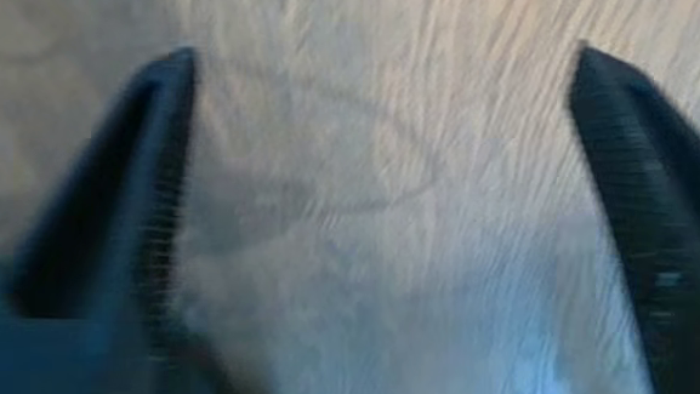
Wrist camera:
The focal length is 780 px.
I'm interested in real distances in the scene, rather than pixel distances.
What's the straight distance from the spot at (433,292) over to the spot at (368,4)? 31.0 centimeters
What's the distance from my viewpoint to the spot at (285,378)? 72.5 centimeters
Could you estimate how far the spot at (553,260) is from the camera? 57.1 centimeters
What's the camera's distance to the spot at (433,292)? 60.0 centimeters
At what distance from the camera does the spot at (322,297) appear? 58.5 centimeters
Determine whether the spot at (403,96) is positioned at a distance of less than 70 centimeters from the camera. Yes
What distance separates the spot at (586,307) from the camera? 64.8 centimeters
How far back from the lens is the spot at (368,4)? 33.8 centimeters
